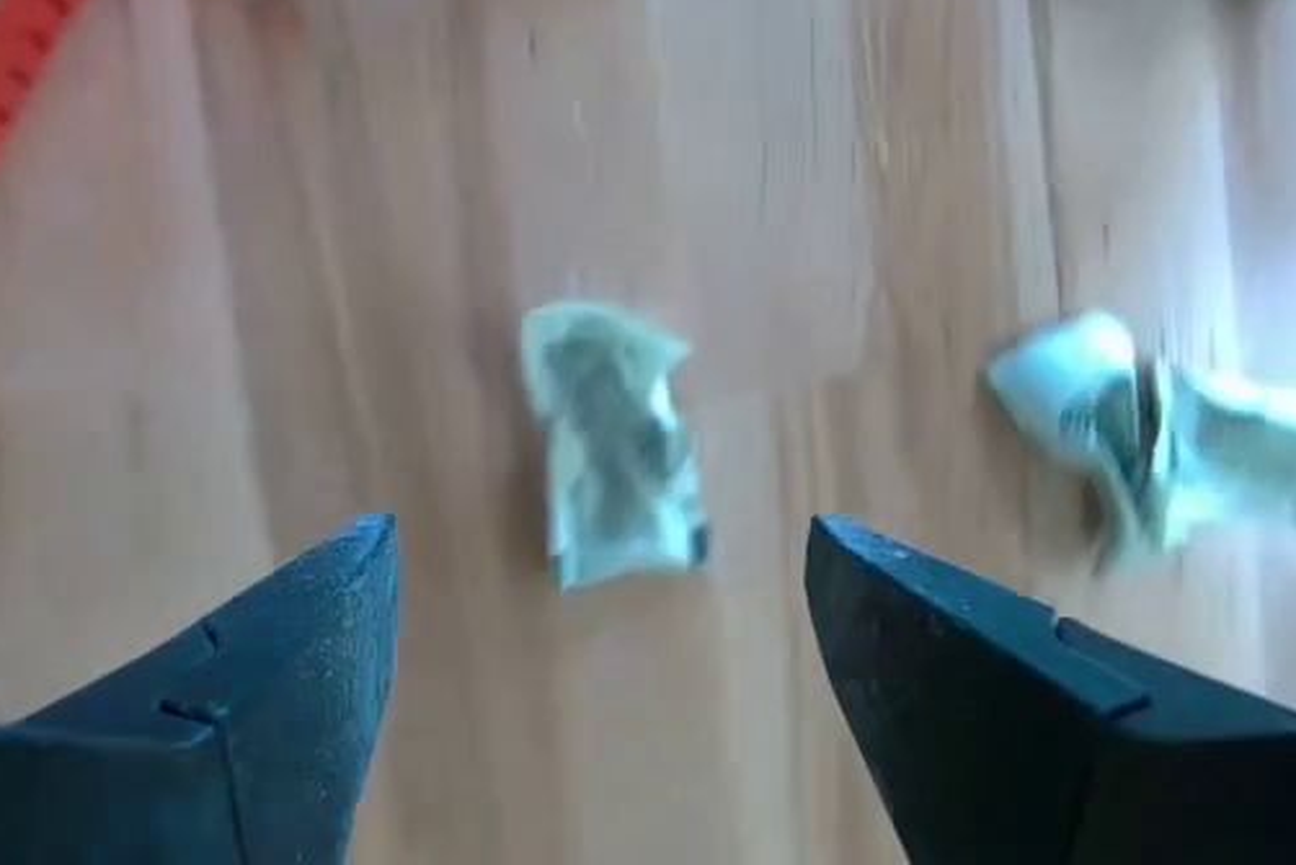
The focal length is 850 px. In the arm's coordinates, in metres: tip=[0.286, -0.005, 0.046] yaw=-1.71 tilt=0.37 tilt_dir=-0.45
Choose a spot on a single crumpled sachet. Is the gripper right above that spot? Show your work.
Single crumpled sachet: at (613, 476)
Spot straight below the gripper: (550, 496)
Offset right in the image ≈ 0.013 m
Offset up in the image ≈ 0.004 m
Image right, in the arm's axes = (cos(yaw), sin(yaw)) = (cos(-1.71), sin(-1.71)) = (-0.139, -0.990)
Image up, in the arm's axes = (-sin(yaw), cos(yaw)) = (0.990, -0.139)
Move = offset right × image right + offset up × image up = 0.013 × (-0.139, -0.990) + 0.004 × (0.990, -0.139) = (0.002, -0.013) m
New position = tip + move = (0.286, -0.005) + (0.002, -0.013) = (0.288, -0.018) m
Length of the move = √(0.002² + (-0.013)²) = 0.013 m
Lined up (within 0.02 m)? 0.013 < 0.02, so yes
